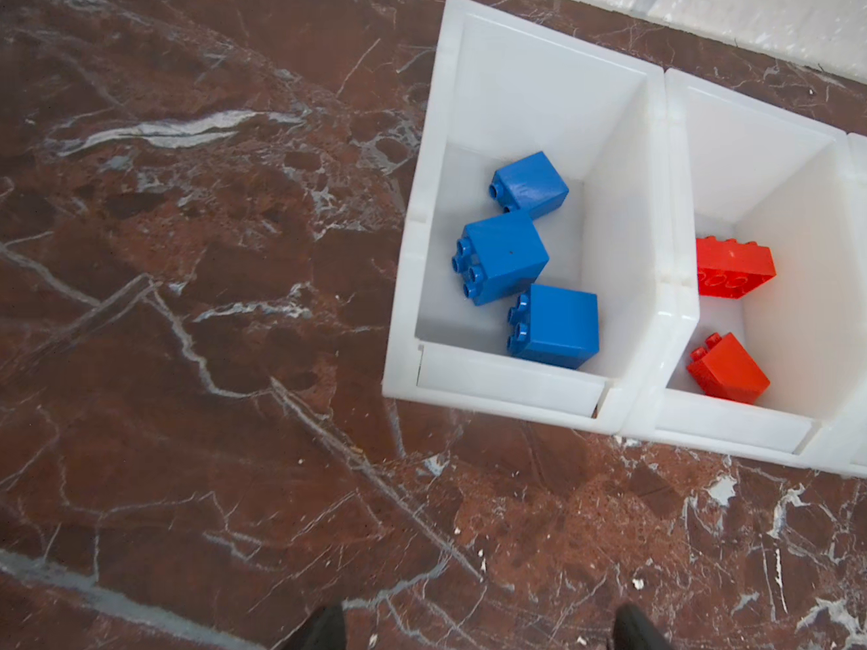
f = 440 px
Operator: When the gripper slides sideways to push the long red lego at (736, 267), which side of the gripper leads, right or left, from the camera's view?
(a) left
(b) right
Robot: b
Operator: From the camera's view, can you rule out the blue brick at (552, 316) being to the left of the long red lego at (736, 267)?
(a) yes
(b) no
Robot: b
